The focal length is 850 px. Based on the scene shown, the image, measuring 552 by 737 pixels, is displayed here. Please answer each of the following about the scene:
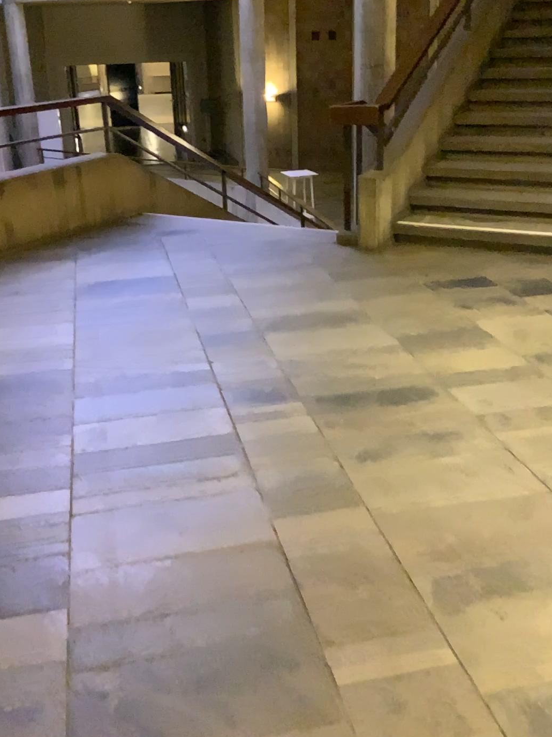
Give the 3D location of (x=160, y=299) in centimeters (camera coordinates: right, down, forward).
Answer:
(-64, -38, 471)

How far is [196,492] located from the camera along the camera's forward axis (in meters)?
2.81

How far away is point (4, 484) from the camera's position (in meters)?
2.87

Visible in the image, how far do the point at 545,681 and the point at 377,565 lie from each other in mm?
564

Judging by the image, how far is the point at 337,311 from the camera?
4.42 m

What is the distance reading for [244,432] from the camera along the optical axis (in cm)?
320

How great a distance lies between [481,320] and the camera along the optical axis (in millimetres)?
4233

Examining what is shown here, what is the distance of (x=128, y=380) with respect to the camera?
368 cm

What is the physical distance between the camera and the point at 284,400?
11.3 ft

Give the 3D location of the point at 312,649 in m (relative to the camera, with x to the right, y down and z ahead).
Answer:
(0.09, 0.68, 2.11)

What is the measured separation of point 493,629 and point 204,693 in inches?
28.8

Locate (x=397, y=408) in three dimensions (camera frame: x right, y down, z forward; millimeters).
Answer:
(475, 155, 3351)

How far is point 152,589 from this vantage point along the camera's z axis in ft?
7.69

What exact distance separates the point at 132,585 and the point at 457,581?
2.90 ft

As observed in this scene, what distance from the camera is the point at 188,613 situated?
2.25m
